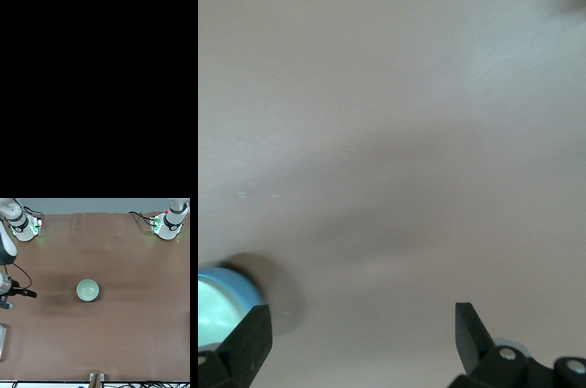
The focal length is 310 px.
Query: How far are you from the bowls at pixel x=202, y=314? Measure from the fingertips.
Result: 36.1 cm.
